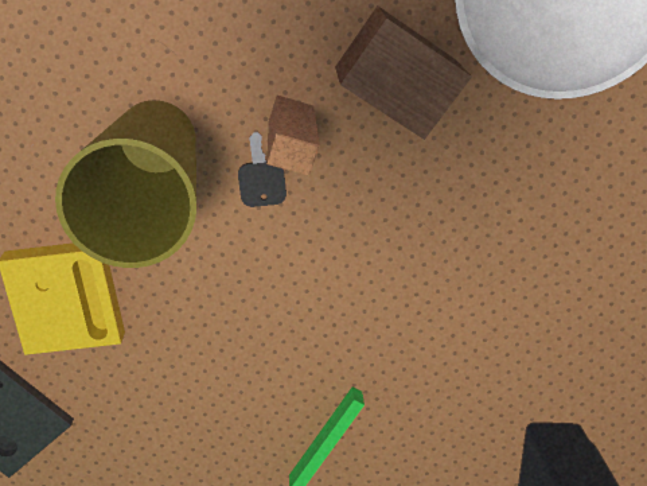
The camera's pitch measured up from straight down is 26°.
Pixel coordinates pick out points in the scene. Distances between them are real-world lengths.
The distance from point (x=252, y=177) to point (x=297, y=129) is 7.7cm.
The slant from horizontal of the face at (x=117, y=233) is 84°.
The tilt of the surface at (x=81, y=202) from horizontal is 84°.
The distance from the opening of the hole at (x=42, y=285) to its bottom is 0.3cm.
